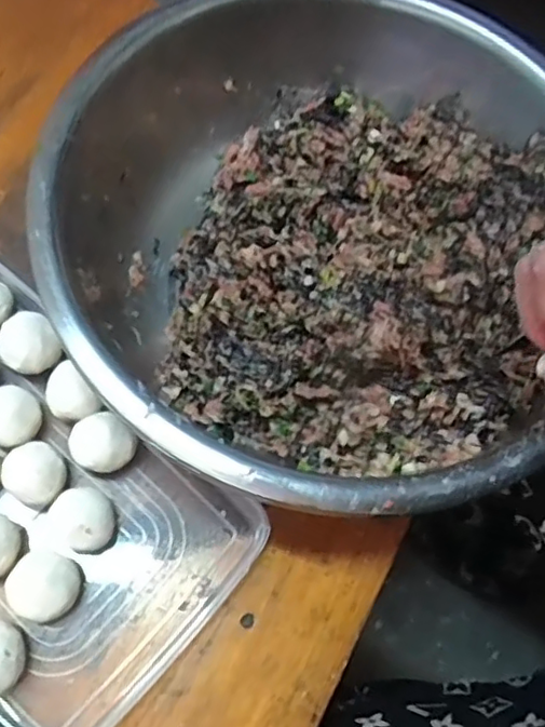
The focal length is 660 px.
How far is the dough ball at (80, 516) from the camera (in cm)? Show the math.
Opposite edges: (44, 517), (117, 518)
Actual size ~ 5.0 cm
Apparent size = sqrt((117 - 44)**2 + (518 - 517)**2) = 73 px
Distance = focal length * actual size / apparent size = 660 * 5.0 / 73 = 45.2 cm
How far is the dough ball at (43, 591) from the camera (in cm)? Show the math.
Opposite edges: (3, 587), (82, 587)
Actual size ~ 5.2 cm
Apparent size = 82 - 3 = 79 px
Distance = focal length * actual size / apparent size = 660 * 5.2 / 79 = 43.4 cm
